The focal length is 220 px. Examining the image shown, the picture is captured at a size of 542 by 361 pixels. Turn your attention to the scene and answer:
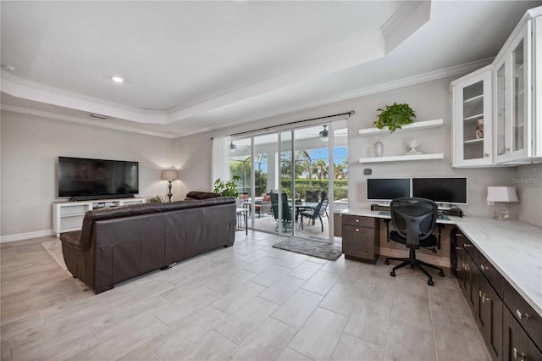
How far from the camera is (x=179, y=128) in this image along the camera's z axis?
19.9ft

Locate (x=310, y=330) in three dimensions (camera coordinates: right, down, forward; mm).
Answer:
(322, 1229, 1774)

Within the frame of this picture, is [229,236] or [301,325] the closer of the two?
[301,325]

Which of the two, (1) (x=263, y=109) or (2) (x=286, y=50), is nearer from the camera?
(2) (x=286, y=50)

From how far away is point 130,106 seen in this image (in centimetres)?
509

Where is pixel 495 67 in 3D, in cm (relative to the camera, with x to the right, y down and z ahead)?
(226, -114, 218)

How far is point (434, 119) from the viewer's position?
303cm

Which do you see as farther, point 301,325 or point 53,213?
point 53,213

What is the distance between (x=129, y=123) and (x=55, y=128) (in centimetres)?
143

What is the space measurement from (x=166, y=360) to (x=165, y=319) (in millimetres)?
509

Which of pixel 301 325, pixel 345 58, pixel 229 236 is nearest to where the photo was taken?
pixel 301 325

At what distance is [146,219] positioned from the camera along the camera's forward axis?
8.87 feet

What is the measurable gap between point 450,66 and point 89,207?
287 inches

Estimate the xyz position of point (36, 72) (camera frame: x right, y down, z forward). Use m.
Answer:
(-3.74, -1.73, 3.47)

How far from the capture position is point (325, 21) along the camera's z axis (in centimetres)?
238

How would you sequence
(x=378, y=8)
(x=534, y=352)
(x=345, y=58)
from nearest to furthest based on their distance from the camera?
(x=534, y=352) → (x=378, y=8) → (x=345, y=58)

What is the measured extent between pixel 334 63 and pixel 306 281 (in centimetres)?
283

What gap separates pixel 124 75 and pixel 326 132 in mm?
3664

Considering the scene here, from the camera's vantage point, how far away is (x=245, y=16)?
91.4 inches

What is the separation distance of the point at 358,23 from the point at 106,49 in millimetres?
3207

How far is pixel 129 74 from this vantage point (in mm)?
3584

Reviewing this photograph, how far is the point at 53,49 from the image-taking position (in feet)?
9.46

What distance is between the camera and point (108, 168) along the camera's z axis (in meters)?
5.57
